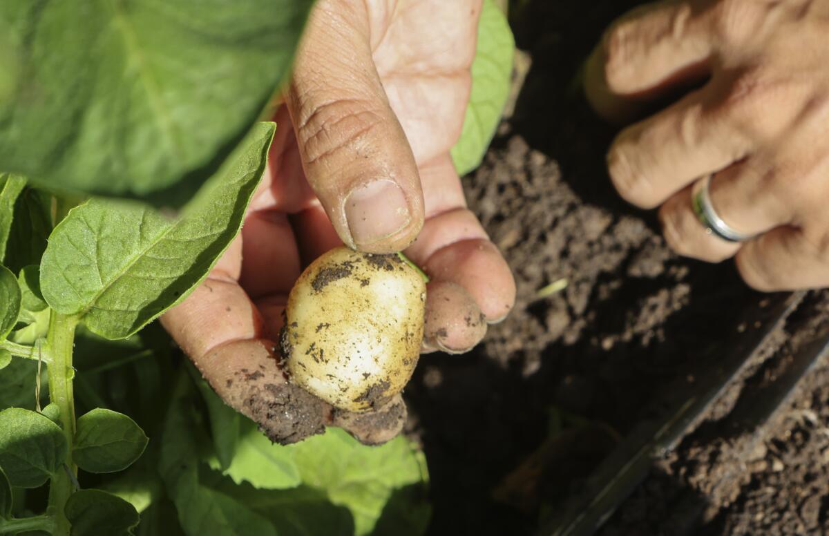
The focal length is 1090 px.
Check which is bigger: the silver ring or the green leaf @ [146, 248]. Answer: green leaf
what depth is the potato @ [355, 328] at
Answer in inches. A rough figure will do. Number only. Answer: 11
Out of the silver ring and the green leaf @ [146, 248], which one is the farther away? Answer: silver ring
